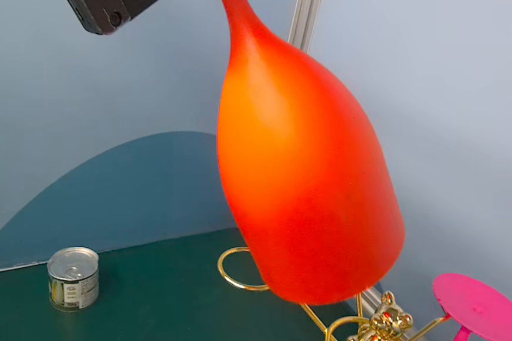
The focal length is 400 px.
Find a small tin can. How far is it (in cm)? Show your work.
Pixel: (75, 285)
Opposite edges: (72, 247), (73, 310)
Size in the image = sqrt((73 - 72)^2 + (310 - 247)^2) = 63 px
True size: about 9.4 cm
Distance from the camera = focal length * true size / size in the image = 400 * 9.4 / 63 = 59.7 cm
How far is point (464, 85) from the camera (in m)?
0.55
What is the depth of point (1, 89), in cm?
60.5
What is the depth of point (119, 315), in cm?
63.5
